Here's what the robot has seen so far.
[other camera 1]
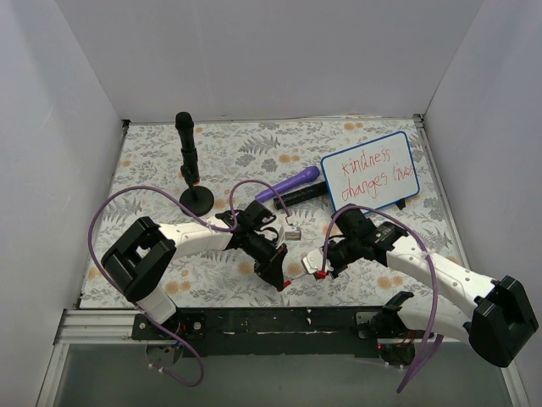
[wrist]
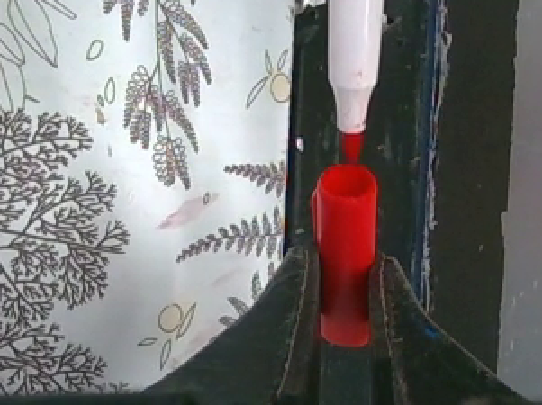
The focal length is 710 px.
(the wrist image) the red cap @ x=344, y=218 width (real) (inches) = 0.4
